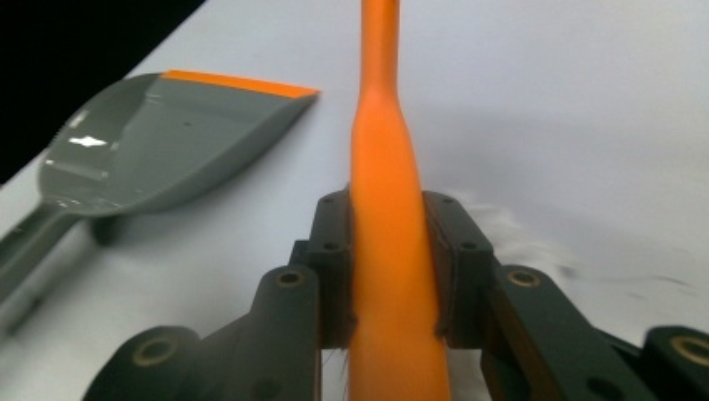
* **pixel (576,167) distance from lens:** 0.163 m.
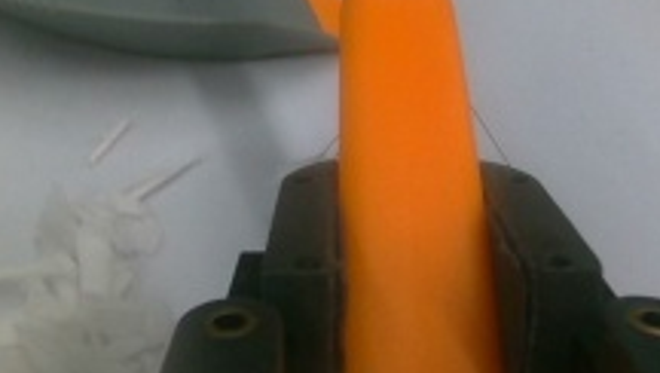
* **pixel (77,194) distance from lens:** 0.186 m.
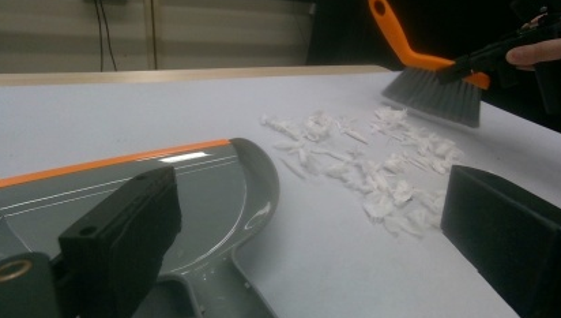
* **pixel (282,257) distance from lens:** 0.201 m.
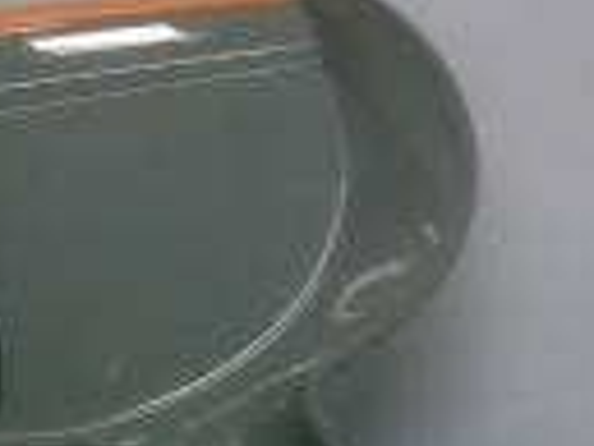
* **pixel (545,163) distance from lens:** 0.249 m.
